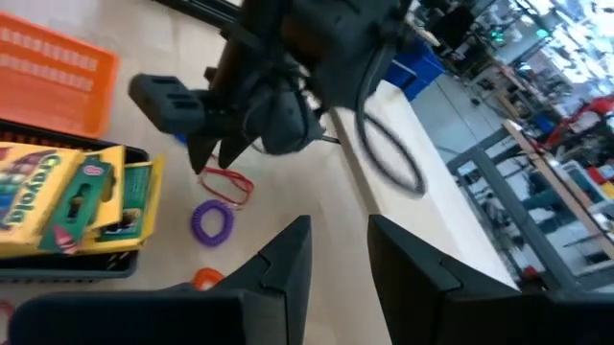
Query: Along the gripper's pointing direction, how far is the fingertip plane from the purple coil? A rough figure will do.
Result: 18 centimetres.
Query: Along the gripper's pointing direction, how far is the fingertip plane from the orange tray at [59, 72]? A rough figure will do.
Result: 22 centimetres.
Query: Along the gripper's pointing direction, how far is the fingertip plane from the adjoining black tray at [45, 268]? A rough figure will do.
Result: 7 centimetres.
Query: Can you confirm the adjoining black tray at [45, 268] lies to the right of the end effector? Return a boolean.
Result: False
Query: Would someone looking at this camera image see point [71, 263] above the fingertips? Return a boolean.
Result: False.
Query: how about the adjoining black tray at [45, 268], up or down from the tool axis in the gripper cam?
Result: Down.
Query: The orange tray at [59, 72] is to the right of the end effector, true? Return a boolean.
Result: False
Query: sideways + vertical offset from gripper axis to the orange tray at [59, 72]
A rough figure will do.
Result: 26 centimetres left, then 4 centimetres up.
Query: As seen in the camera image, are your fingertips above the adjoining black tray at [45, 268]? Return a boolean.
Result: True.
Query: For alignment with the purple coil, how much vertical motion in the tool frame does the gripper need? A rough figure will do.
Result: 12 centimetres down.
